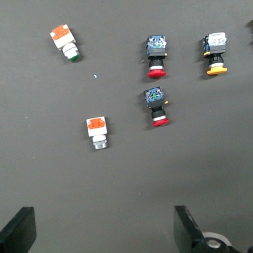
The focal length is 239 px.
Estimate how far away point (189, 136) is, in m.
0.523
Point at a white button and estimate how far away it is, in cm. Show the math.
Position in the image: (64, 40)
Opposite edges: (57, 27), (74, 59)
Size in the image = sqrt((74 - 57)^2 + (59 - 27)^2) = 36 px
True size ≈ 6.6 cm
Distance = focal length * true size / size in the image = 239 * 6.6 / 36 = 43.8 cm
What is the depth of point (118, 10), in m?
0.478
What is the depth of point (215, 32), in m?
0.494
